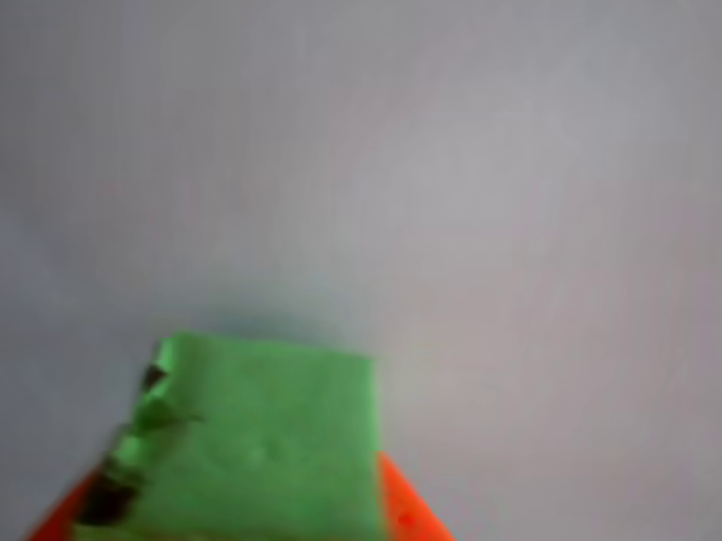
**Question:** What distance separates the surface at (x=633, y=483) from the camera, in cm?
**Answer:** 8.5 cm.

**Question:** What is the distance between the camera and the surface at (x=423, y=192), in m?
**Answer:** 0.069 m.

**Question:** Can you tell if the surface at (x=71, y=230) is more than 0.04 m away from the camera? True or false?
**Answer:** True.

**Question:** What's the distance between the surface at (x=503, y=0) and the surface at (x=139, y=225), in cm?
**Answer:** 5.7 cm.

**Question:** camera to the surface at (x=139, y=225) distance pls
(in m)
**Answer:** 0.069 m.

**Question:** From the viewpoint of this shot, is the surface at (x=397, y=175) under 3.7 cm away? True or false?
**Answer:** False.

